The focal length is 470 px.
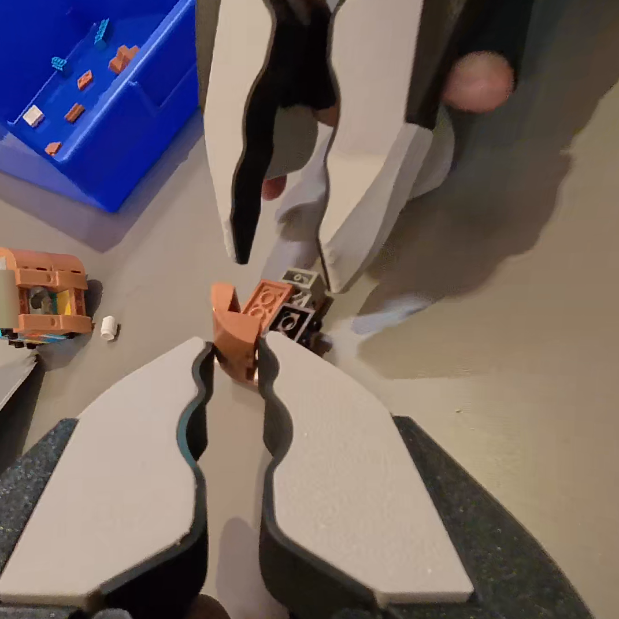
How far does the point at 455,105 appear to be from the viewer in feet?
0.524

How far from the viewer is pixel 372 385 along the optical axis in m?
0.168

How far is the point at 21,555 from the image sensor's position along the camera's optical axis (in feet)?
0.189

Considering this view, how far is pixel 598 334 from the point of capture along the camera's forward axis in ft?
0.502

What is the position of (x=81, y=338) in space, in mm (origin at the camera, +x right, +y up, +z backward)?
(-129, -17, -242)

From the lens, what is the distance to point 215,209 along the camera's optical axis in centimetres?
25.7

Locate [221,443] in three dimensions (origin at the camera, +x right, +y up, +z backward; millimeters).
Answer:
(-36, -54, -175)

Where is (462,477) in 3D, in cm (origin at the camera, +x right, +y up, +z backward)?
(2.6, -3.0, -8.3)

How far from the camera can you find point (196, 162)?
28.9 centimetres

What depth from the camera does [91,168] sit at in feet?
0.853

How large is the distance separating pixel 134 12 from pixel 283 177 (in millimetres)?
326

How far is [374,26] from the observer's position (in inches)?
5.67

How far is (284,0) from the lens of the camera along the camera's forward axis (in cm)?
17.2
